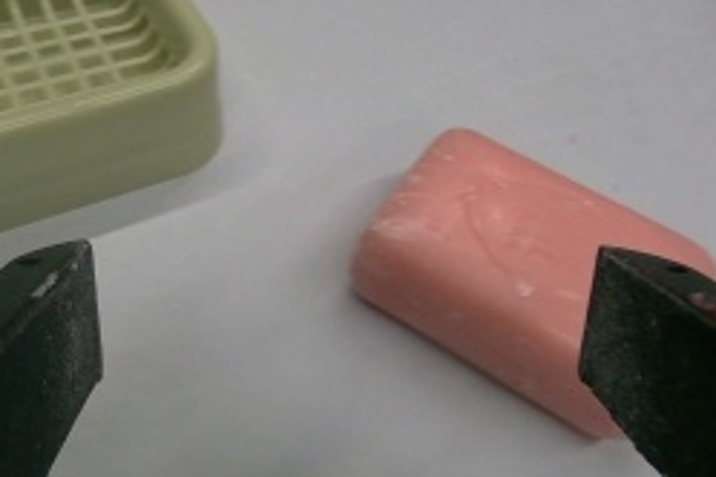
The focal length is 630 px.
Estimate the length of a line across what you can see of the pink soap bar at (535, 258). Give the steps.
Real size ≈ 5.3 cm
Endpoints: (472, 364), (581, 184)
Apparent size = √((581 − 472)² + (364 − 184)²) = 210 px
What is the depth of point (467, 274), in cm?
13.9
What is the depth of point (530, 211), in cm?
14.9
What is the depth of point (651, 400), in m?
0.08
